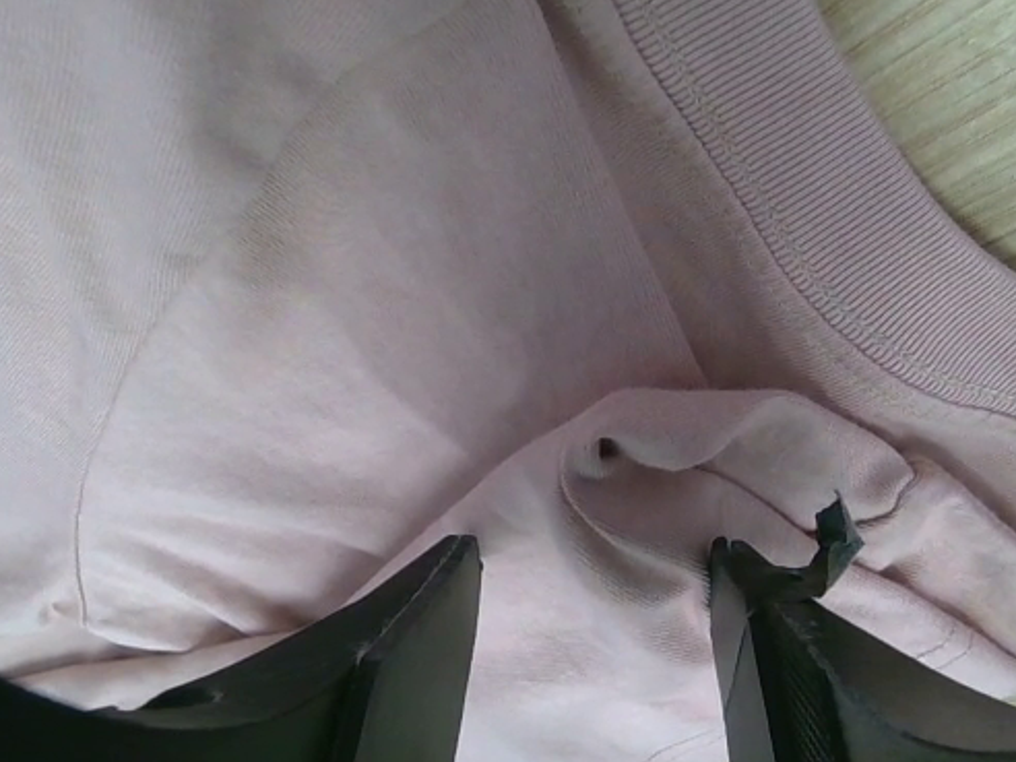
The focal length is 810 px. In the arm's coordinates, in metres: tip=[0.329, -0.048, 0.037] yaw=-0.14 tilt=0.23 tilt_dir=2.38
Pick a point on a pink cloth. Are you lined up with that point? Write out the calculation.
Pink cloth: pixel (329, 248)
Spot straight below the gripper: (593, 540)
Error right in the picture: about -0.052 m
Error up in the picture: about 0.044 m
Picture right, in the arm's axes = (cos(yaw), sin(yaw)) = (cos(-0.14), sin(-0.14)) = (0.990, -0.140)
Picture up, in the arm's axes = (-sin(yaw), cos(yaw)) = (0.140, 0.990)
Move = error right * picture right + error up * picture up = -0.052 * (0.990, -0.140) + 0.044 * (0.140, 0.990) = (-0.045, 0.051) m
New position = tip + move = (0.329, -0.048) + (-0.045, 0.051) = (0.284, 0.003) m
Length of the move = sqrt((-0.045)^2 + 0.051^2) = 0.068 m
Lined up (within 0.02 m)? 0.068 >= 0.02, so no
